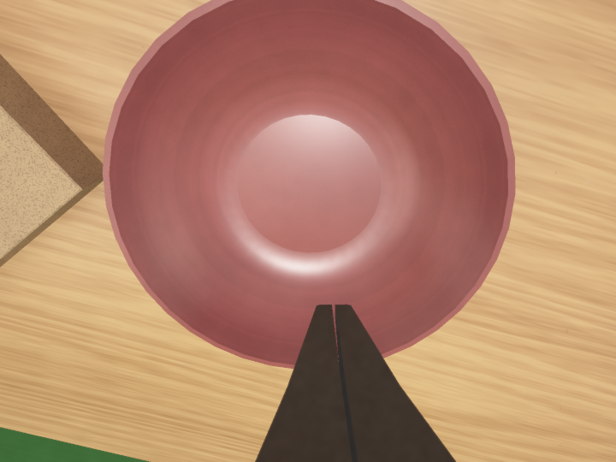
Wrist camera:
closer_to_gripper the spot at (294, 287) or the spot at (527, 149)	The spot at (294, 287)
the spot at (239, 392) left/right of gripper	Left
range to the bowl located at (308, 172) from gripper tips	10 cm
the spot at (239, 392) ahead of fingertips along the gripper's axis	10 cm
